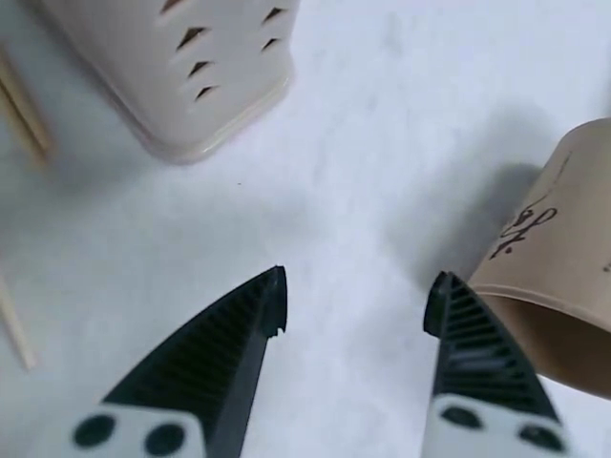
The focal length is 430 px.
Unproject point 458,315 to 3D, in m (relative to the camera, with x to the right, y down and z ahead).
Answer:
(0.035, 0.021, 0.105)

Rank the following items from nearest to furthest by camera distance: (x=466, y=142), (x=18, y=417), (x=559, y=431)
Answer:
(x=559, y=431) < (x=18, y=417) < (x=466, y=142)

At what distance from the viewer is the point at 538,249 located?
0.134 metres

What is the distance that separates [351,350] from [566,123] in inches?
5.65

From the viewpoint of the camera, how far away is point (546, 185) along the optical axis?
0.502 feet

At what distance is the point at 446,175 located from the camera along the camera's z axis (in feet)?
0.619

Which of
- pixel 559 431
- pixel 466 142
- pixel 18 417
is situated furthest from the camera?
pixel 466 142

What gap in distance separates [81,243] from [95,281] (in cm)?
1.6

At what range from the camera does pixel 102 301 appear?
16.4 cm

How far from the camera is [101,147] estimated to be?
0.172 meters

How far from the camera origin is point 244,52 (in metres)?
0.128

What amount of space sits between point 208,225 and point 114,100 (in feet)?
0.207

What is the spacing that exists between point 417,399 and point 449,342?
0.090 m

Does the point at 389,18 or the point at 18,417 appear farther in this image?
the point at 389,18

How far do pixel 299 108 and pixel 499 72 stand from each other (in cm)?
9.5

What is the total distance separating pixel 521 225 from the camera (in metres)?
0.147

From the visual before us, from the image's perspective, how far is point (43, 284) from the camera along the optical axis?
0.531 ft

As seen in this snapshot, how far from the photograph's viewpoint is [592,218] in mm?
132

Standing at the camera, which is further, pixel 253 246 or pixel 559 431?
pixel 253 246

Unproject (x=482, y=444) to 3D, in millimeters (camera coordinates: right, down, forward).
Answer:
(27, 35, 70)

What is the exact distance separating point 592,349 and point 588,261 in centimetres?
6.1

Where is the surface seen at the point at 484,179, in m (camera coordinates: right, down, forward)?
(0.075, -0.022, 0.191)
